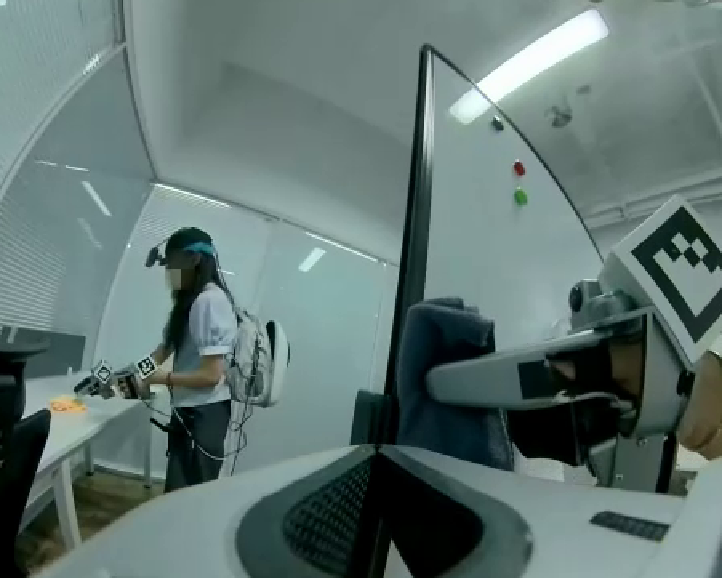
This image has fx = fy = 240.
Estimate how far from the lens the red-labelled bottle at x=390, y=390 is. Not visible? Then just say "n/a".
n/a
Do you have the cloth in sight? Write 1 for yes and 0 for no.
1
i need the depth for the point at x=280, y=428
1.72 m
